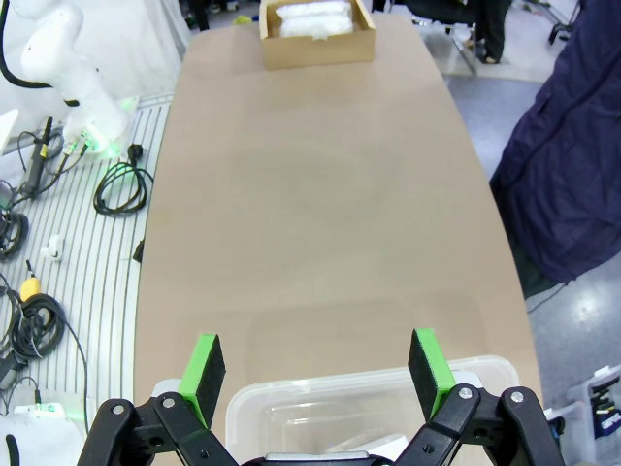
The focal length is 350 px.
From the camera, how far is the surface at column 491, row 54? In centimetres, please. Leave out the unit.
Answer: 201.1
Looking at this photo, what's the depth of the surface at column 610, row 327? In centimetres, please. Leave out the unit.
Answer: 123.9
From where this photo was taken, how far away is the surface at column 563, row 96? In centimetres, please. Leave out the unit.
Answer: 46.0
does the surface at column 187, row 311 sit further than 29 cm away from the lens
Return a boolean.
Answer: true
